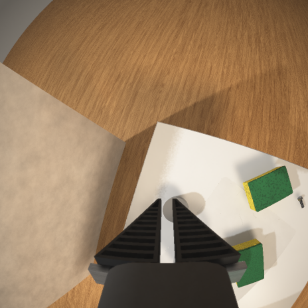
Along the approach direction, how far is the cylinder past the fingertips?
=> Looking down the gripper's axis, the fingertips are behind the cylinder by 11.2 centimeters.
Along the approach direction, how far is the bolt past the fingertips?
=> Looking down the gripper's axis, the fingertips are behind the bolt by 8.5 centimeters.
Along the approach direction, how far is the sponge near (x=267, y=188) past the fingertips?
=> Looking down the gripper's axis, the fingertips are behind the sponge near (x=267, y=188) by 9.1 centimeters.
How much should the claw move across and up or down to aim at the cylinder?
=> To center the cylinder on the tool axis, the gripper moves 0.5 centimeters to the right and 8.4 centimeters down.
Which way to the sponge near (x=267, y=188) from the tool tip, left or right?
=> Aligning the TCP with the sponge near (x=267, y=188) requires a shift to the right.
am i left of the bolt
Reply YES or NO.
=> YES.
